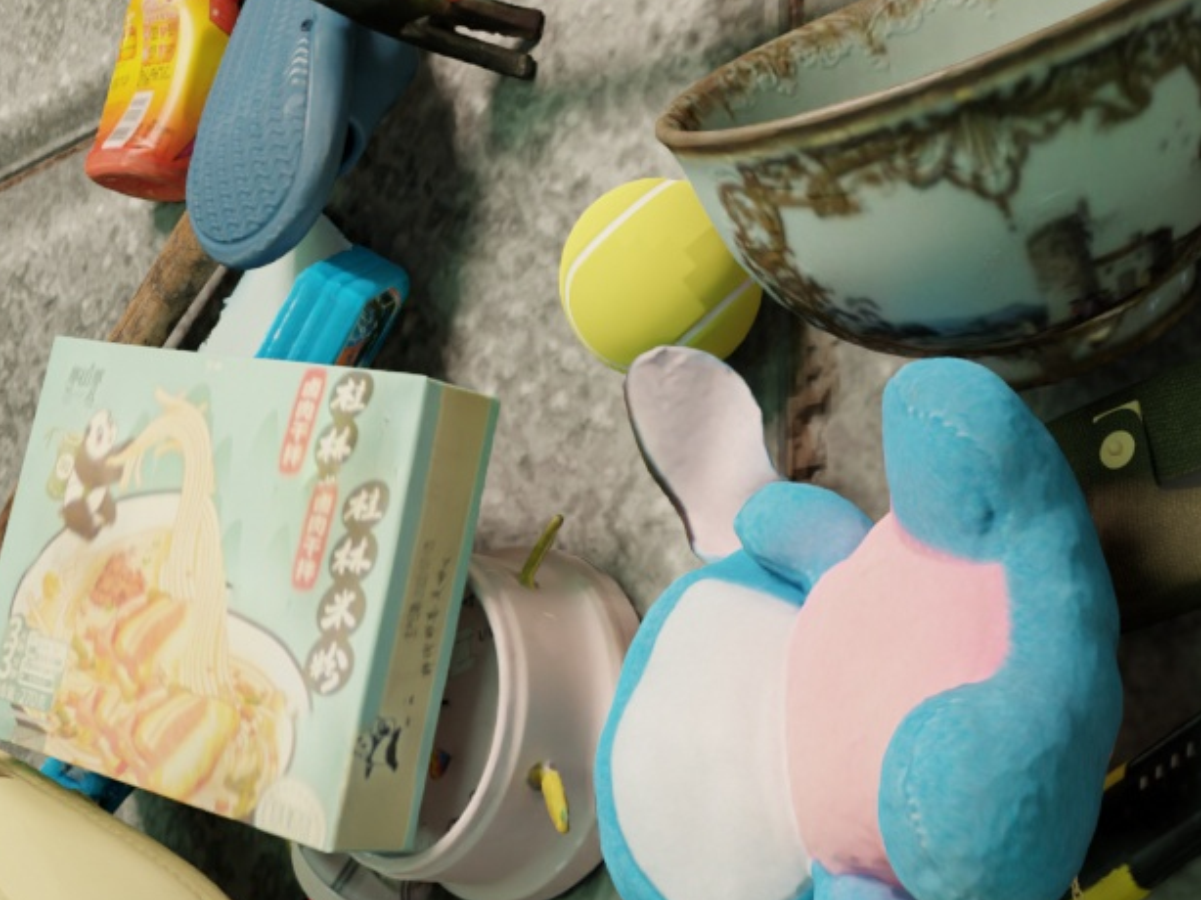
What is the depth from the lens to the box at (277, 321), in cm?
73.7
